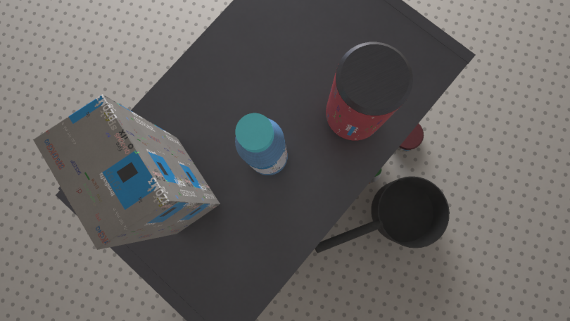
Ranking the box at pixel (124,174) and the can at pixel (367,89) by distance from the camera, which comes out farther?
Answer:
the can
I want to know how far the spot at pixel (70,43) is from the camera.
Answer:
about 1063 millimeters
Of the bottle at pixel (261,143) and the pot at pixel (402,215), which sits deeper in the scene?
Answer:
the pot
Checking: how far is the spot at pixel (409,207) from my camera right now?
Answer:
about 960 millimeters
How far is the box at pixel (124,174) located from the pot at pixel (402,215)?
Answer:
about 830 millimeters
